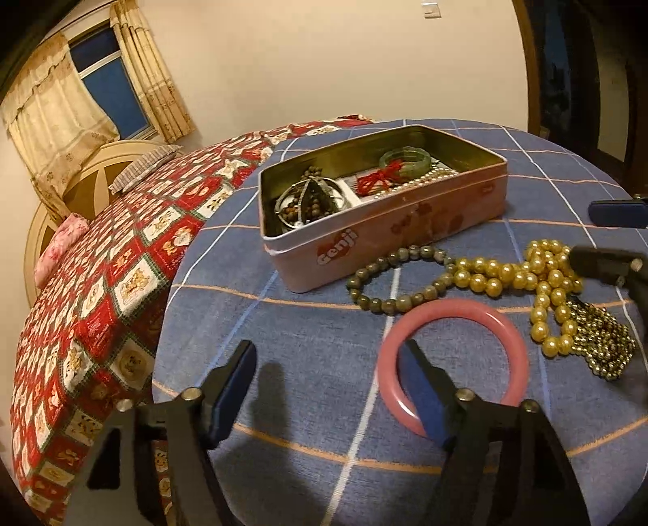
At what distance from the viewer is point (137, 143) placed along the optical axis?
1.384 metres

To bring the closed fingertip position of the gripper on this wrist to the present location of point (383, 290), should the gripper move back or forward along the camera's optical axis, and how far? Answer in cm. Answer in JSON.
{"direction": "forward", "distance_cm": 2.5}

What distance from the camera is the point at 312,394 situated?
114mm

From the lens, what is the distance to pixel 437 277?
0.150 metres

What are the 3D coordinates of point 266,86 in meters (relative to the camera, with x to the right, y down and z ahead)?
(-0.476, -1.519, 1.487)

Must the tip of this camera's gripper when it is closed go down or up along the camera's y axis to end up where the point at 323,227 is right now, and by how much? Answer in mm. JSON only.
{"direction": "up", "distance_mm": 65}

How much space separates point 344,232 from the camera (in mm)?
149

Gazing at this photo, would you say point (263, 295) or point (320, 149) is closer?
point (263, 295)

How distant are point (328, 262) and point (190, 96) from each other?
2578 mm

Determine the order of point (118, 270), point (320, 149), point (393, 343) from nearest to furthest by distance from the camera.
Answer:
point (393, 343), point (320, 149), point (118, 270)

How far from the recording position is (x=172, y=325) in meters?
0.169

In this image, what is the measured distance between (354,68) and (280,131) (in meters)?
1.023

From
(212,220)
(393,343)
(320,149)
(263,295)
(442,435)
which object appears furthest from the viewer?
(212,220)

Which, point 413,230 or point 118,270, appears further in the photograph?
point 118,270

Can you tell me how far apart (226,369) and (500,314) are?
136 mm

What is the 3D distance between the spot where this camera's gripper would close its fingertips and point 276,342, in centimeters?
3.2

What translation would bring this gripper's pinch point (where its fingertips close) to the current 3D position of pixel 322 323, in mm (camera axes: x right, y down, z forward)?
(-2, -8, 18)

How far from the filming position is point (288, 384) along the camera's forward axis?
4.70 inches

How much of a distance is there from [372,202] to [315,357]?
95 millimetres

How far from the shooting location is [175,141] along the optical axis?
5.604ft

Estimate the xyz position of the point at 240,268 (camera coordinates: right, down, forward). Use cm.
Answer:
(-7.3, -0.9, 20.4)

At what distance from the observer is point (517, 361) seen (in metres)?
0.091

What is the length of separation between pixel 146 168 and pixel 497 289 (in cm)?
201.6

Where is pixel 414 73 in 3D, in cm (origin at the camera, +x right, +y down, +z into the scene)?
(47.1, -110.2, 93.1)

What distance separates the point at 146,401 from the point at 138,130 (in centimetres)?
227.2

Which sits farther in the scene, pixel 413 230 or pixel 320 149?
pixel 320 149

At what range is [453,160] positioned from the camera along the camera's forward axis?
22.0 centimetres
